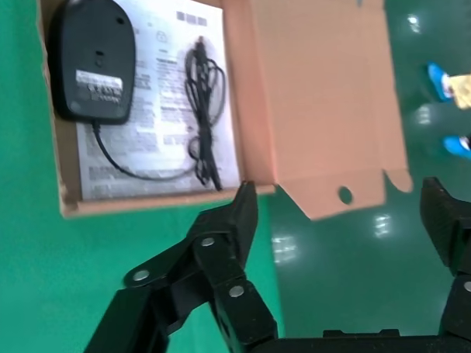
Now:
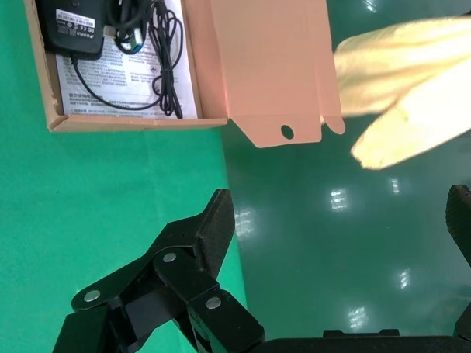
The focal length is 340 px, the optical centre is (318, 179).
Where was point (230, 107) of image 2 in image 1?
[278, 169]
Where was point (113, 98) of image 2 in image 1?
[141, 166]
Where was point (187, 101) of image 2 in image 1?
[228, 164]
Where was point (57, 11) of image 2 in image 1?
[78, 72]
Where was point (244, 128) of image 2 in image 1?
[294, 195]
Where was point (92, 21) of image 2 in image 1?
[119, 81]
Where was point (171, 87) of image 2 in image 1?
[209, 150]
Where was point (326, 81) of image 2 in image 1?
[389, 128]
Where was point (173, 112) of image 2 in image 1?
[210, 179]
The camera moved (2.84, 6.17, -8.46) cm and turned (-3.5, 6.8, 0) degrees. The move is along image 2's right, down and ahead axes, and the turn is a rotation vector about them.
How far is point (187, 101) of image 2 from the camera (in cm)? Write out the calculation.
Match in image 1: (228, 164)
Lens distortion: small
Corrected for the turn = (228, 164) rotated by (3.5, -6.8, 0) degrees = (183, 142)
Shift in y = 142 - 101 = 41 px
Pixels from centre = 142 - 179 = -37 px
Depth = (focal length * move down - pixels from centre * move ahead) / shift = (340 * 6.17 - (-37) * (-8.46)) / 41 = (2097.8 - 313.02) / 41 = 1784.78 / 41 = 43.5 cm
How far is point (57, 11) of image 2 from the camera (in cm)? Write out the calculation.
Match in image 1: (78, 72)
Lens distortion: small
Corrected for the turn = (78, 72) rotated by (3.5, -6.8, 0) degrees = (5, 36)
Shift in x = 5 - 57 = -52 px
Pixels from centre = 5 - 318 = -313 px
Depth = (focal length * move right - pixels from centre * move ahead) / shift = (340 * 2.84 - (-313) * (-8.46)) / (-52) = (965.6 - 2647.98) / (-52) = -1682.38 / (-52) = 32.4 cm
